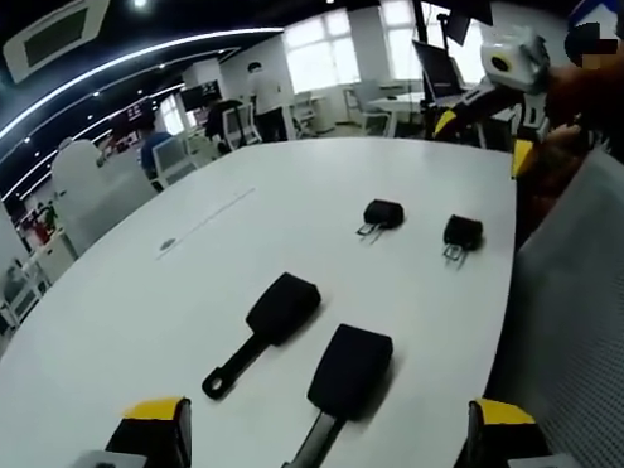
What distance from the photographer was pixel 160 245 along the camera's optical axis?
0.546 meters

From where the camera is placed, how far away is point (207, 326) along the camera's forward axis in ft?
0.986

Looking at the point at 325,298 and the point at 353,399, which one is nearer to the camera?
the point at 353,399

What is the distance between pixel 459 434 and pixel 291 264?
0.938 ft

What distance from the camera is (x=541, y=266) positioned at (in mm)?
210

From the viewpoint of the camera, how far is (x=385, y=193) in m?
0.480

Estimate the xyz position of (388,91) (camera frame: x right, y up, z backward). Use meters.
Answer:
(1.065, 2.109, -3.388)

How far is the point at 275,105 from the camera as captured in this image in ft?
10.597

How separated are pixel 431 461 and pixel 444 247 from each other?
257 mm

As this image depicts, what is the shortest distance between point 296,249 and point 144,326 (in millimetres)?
264

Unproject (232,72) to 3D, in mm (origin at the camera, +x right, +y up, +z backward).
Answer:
(-1784, 3672, -5033)

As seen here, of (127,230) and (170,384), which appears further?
(127,230)

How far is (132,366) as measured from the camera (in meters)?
0.265

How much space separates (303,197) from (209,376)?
389 millimetres

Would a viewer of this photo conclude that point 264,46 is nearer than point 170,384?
No

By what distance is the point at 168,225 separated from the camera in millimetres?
635

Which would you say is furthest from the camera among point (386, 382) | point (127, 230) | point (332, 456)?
point (127, 230)

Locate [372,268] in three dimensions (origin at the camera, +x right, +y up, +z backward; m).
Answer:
(0.074, -0.041, -0.320)

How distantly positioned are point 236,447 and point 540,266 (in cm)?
35.5

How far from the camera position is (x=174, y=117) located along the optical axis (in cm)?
461.4

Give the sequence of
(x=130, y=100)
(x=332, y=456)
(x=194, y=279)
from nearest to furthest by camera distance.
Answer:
(x=332, y=456), (x=194, y=279), (x=130, y=100)

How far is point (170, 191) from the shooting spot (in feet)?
3.094

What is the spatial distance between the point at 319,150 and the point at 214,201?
1.184 ft
